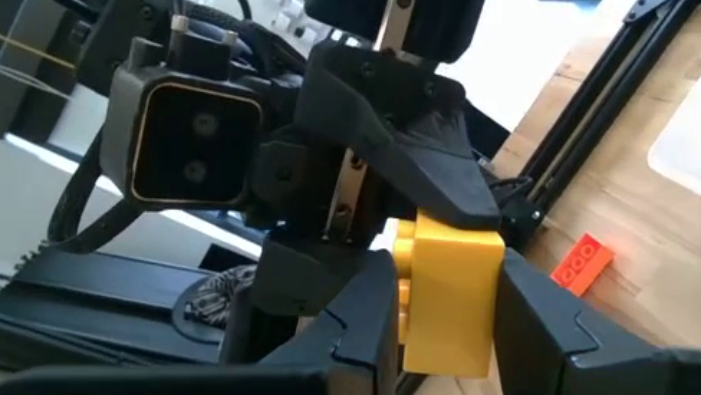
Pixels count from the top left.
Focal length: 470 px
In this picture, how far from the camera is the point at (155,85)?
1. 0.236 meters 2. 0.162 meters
2
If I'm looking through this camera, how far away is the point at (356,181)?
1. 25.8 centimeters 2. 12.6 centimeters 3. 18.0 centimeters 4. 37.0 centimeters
3
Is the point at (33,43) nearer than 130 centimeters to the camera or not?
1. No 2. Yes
1
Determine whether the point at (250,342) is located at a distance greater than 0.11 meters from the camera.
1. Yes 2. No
1
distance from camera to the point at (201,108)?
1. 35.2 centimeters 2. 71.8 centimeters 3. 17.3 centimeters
3
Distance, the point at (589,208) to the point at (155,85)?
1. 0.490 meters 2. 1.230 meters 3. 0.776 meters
1
